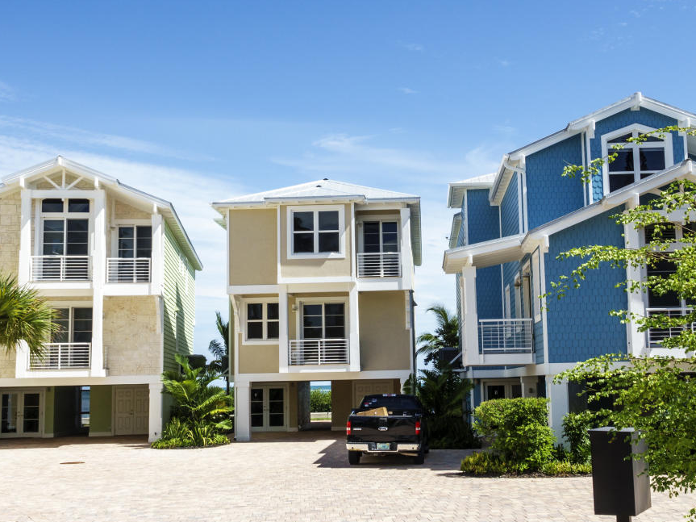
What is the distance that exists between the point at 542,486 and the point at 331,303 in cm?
1338

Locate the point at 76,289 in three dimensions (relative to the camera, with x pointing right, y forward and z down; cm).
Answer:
(-877, 2572, 92)

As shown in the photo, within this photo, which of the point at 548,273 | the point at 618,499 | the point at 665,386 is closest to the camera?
the point at 665,386

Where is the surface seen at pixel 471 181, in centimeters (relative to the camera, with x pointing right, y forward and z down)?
(463, 2927, -296)

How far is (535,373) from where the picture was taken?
20261mm

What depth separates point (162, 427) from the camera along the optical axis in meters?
26.6

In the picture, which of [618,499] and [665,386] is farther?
[618,499]

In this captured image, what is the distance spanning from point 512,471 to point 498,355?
12.6ft

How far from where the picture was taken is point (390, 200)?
2668 cm

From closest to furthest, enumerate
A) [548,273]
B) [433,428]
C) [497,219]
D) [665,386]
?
[665,386], [548,273], [433,428], [497,219]

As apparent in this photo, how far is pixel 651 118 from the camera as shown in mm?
23496

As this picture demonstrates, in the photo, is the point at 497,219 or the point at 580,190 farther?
the point at 497,219

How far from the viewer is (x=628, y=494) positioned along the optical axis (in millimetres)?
7639

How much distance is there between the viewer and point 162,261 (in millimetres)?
26510

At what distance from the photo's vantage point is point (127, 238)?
2783 cm

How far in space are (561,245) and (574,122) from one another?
19.1ft

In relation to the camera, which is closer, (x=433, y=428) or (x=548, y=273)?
(x=548, y=273)

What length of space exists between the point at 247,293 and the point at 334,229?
3.69 m

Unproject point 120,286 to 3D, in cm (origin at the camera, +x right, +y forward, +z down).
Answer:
(-744, 2604, 82)

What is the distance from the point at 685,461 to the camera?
19.0ft

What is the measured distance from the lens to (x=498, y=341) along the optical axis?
2096 cm

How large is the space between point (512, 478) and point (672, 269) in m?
7.33

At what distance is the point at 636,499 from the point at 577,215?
474 inches
